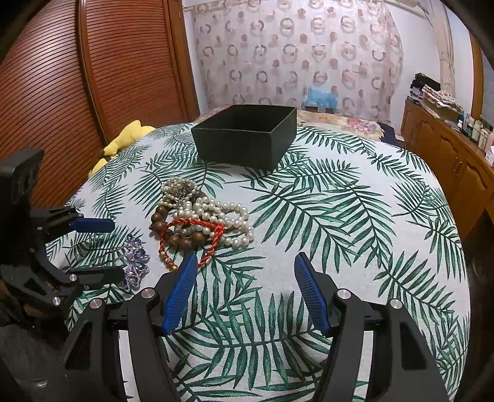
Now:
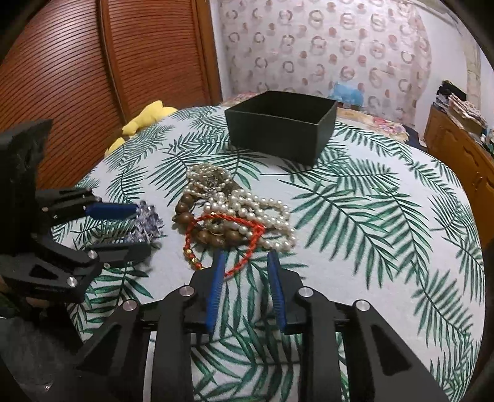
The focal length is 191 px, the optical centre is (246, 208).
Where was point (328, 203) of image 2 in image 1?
[284, 202]
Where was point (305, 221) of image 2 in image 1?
[263, 219]
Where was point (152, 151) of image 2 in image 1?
[131, 170]
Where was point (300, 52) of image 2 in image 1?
[273, 61]
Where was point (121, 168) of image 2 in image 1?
[104, 188]
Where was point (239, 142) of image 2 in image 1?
[205, 156]
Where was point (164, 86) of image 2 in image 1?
[142, 105]
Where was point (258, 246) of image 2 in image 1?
[220, 244]
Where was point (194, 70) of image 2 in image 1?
[169, 88]
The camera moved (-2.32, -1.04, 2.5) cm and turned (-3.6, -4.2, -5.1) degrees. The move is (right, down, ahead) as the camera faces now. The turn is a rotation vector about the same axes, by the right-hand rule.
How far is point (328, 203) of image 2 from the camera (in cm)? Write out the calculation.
In image 1: (284, 202)
Lens distortion: too large to triangulate
Depth ≈ 17.8 cm
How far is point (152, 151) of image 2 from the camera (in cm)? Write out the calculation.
In image 1: (131, 170)
Lens distortion: too large to triangulate
Depth ≈ 30.5 cm
